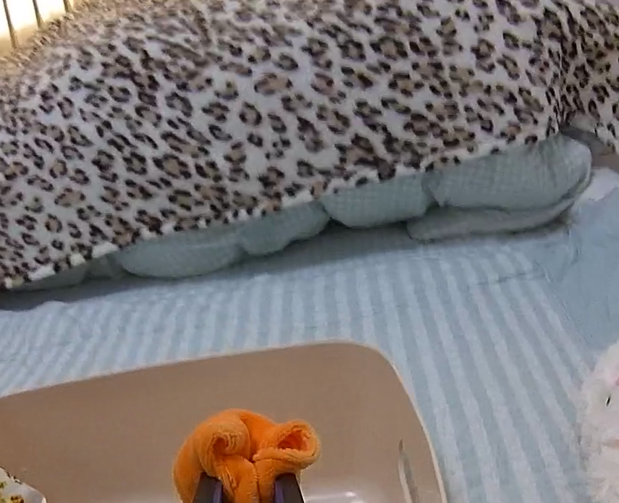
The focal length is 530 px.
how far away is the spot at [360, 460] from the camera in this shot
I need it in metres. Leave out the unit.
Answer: 0.334
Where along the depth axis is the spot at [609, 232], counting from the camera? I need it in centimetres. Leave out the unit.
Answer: 59.6
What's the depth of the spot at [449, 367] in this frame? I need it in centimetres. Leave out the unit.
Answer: 46.0
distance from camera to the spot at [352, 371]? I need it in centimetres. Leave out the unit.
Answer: 31.8
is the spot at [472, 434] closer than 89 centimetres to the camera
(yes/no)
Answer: yes
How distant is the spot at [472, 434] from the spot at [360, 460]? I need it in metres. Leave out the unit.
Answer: 0.100
